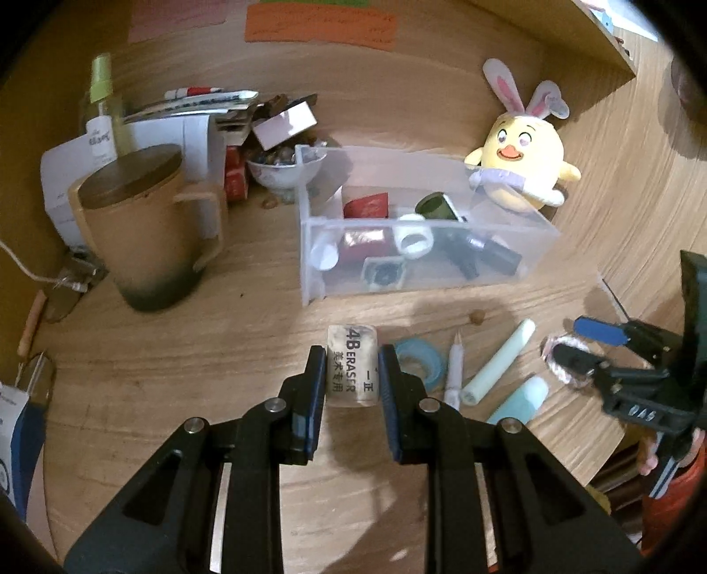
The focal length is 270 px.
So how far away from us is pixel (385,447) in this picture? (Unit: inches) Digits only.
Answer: 5.6
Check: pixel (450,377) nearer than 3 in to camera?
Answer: no
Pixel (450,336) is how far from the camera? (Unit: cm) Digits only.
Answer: 20.9
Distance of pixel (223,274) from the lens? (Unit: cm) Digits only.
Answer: 22.6
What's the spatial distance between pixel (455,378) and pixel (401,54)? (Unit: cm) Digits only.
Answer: 42.6
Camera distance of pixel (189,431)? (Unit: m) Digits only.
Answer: 0.061
